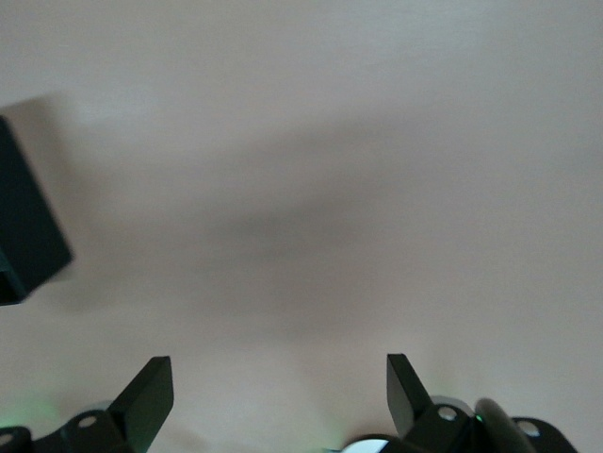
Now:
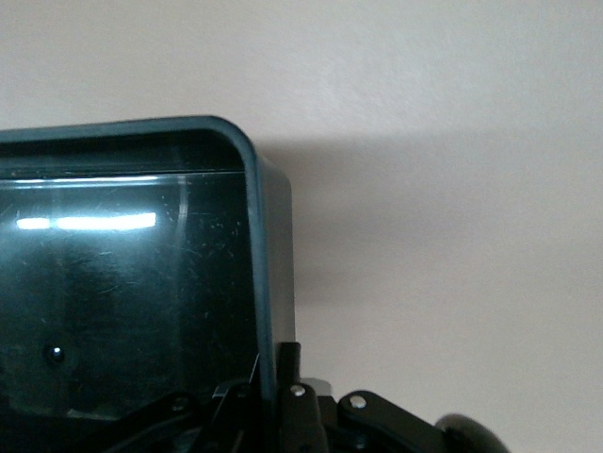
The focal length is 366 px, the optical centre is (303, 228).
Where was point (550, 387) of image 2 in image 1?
out of view
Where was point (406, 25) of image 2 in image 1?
out of view
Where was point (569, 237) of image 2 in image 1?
out of view
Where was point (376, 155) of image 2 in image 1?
out of view
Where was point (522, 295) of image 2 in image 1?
out of view
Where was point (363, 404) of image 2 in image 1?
on the gripper
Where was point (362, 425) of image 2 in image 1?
on the gripper
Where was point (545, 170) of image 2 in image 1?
out of view
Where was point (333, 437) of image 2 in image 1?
on the gripper
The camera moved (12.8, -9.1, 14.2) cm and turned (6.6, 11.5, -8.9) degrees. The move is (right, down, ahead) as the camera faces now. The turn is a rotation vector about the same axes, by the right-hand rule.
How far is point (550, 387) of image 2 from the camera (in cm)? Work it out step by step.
In image 1: out of view, so can't triangulate
Depth by eye ~ 29.3 cm
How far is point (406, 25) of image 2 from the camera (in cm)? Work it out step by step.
In image 1: out of view, so can't triangulate
Depth by eye ~ 23.0 cm
